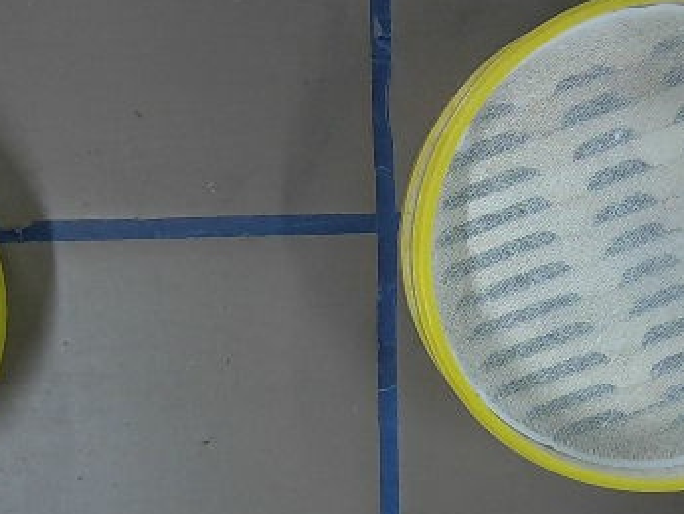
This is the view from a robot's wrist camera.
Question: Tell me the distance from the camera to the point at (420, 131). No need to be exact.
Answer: About 0.46 metres

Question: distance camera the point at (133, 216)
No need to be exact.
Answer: About 0.46 metres

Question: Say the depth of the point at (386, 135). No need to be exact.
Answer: About 0.46 metres

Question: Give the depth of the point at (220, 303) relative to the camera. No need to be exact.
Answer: About 0.46 metres

